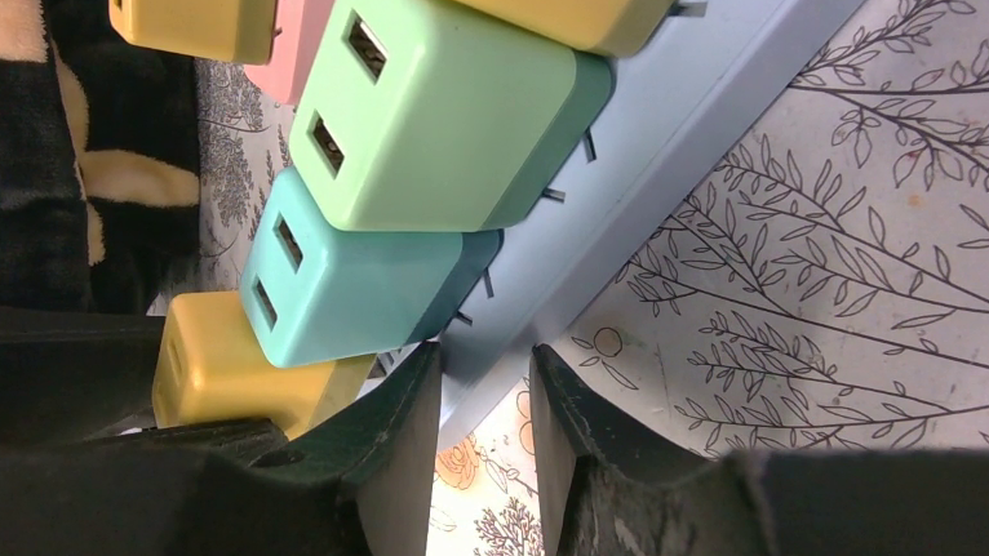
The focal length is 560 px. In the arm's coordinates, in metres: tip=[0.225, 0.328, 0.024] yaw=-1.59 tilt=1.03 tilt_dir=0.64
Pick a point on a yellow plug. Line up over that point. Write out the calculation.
Yellow plug: pixel (214, 365)
Spot straight below the gripper: (486, 357)
Gap right in the image ≈ -0.017 m
Gap up in the image ≈ 0.007 m
Image right, in the arm's axes = (cos(yaw), sin(yaw)) = (cos(-1.59), sin(-1.59)) = (-0.019, -1.000)
Image up, in the arm's axes = (-sin(yaw), cos(yaw)) = (1.000, -0.019)
Move = gap right · image right + gap up · image up = -0.017 · (-0.019, -1.000) + 0.007 · (1.000, -0.019) = (0.007, 0.017) m
Goal = tip + move = (0.225, 0.328) + (0.007, 0.017) = (0.232, 0.345) m
Distance to move = √(0.007² + 0.017²) = 0.018 m
Lined up already (within 0.02 m)? 0.018 < 0.02, so yes
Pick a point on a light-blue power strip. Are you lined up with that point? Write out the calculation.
Light-blue power strip: pixel (659, 141)
Spot straight below the gripper: (486, 357)
Gap right in the image ≈ 0.053 m
Gap up in the image ≈ 0.051 m
Image right, in the arm's axes = (cos(yaw), sin(yaw)) = (cos(-1.59), sin(-1.59)) = (-0.019, -1.000)
Image up, in the arm's axes = (-sin(yaw), cos(yaw)) = (1.000, -0.019)
Move = gap right · image right + gap up · image up = 0.053 · (-0.019, -1.000) + 0.051 · (1.000, -0.019) = (0.050, -0.054) m
Goal = tip + move = (0.225, 0.328) + (0.050, -0.054) = (0.275, 0.274) m
Distance to move = √(0.050² + (-0.054)²) = 0.074 m
Lined up (within 0.02 m)? 0.074 ≥ 0.02, so no
